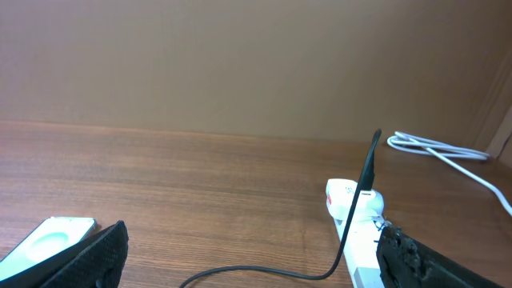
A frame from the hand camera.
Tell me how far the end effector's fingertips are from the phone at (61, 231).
34.0 centimeters
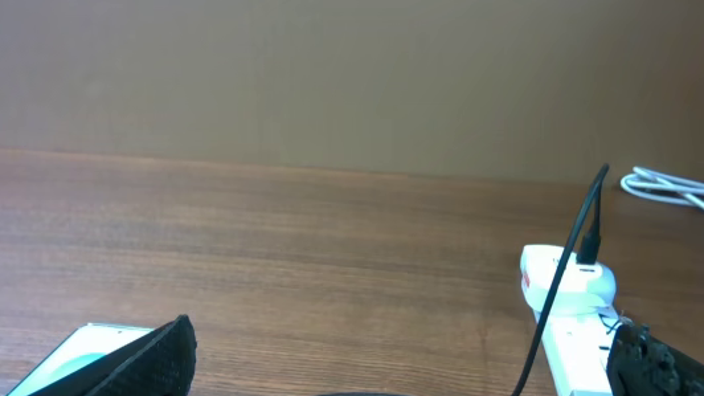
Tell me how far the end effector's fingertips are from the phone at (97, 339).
32.5 centimeters
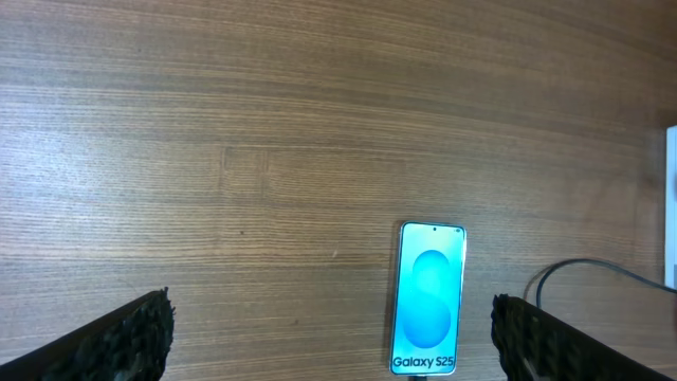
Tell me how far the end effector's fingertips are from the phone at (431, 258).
25.9 centimeters
